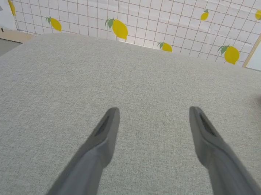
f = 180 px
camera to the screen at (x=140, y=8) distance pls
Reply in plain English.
Its depth is about 83cm.

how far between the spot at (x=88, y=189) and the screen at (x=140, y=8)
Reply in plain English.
It's about 89cm.

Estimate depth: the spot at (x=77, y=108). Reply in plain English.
24cm, roughly.

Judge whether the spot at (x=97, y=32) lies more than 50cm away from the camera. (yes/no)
yes

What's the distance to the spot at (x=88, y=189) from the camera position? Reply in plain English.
Around 7cm.

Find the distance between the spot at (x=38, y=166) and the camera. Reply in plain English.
18cm from the camera.

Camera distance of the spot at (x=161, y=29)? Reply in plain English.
87cm, roughly.

